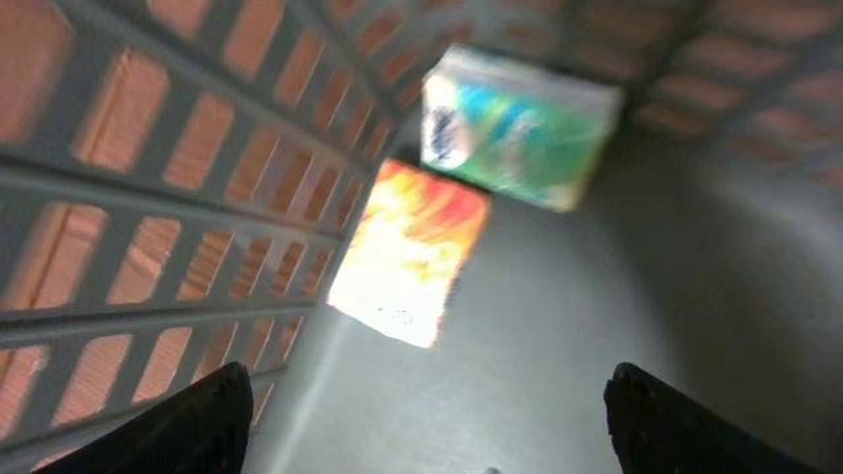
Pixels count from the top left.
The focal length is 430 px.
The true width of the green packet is 7.4 cm.
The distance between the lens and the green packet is 16.6 cm.
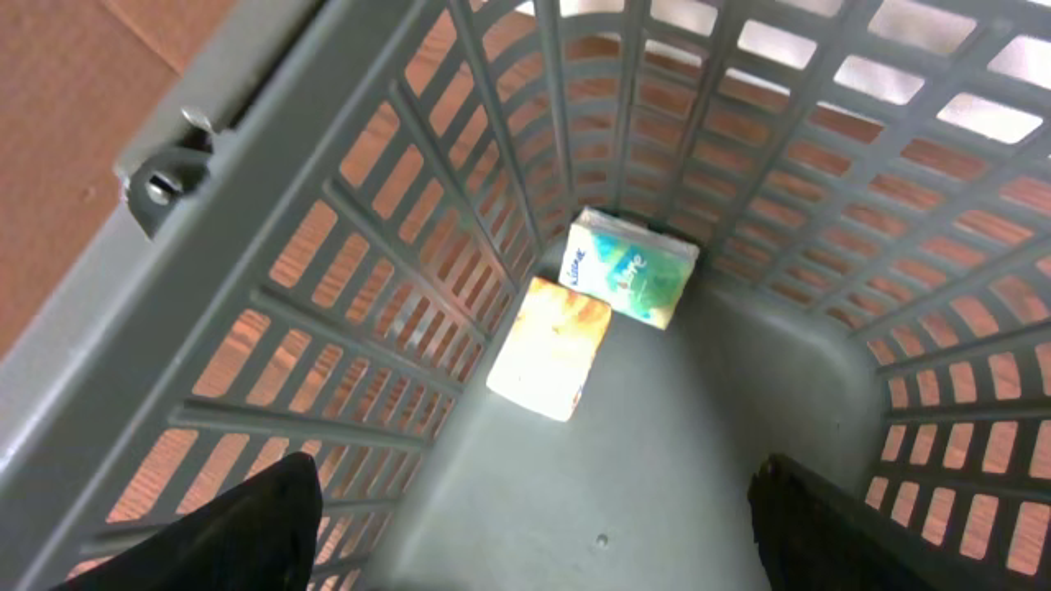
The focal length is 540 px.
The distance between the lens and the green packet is 30.8 cm.
